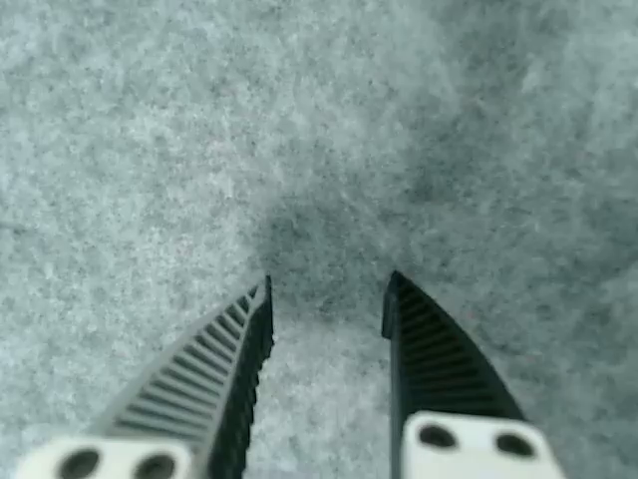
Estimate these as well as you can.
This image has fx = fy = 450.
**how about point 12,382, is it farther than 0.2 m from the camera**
No.

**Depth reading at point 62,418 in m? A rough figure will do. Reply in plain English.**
Approximately 0.14 m.

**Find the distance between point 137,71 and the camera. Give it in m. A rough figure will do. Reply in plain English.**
About 0.12 m from the camera.

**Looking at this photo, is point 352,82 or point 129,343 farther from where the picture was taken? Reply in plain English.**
That would be point 129,343.

